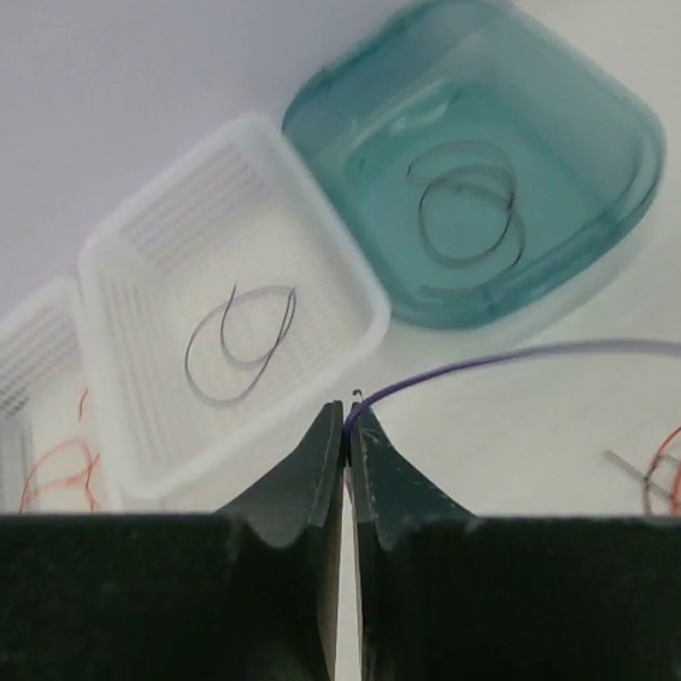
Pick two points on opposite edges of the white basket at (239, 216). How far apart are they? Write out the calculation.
Real size ≈ 27.3 cm
Edge pixels: (91, 381), (338, 219)
Size in the image = √((338 - 91)² + (381 - 219)²) = 295 px
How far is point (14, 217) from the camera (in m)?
0.57
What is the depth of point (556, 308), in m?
0.47
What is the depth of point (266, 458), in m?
0.52
